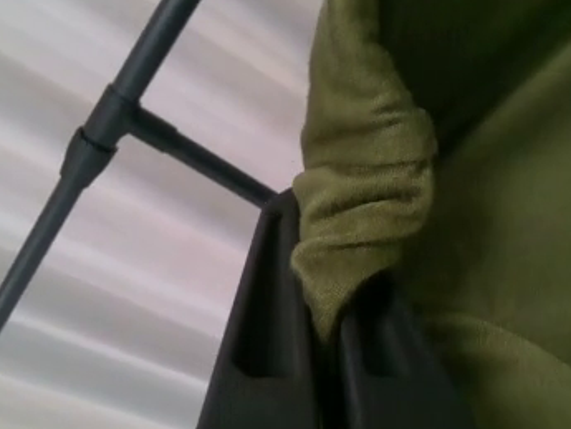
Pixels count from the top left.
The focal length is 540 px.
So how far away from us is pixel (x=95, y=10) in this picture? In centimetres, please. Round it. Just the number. 94
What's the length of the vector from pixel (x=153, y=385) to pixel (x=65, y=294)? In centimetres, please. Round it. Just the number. 34
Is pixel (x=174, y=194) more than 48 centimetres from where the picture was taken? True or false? True
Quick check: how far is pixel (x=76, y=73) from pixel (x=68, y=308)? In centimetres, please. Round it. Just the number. 53
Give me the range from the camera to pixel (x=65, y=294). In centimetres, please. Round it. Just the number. 118
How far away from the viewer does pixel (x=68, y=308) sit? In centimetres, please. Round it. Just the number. 120
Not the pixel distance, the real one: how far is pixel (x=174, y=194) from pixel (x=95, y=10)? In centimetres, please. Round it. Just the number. 39
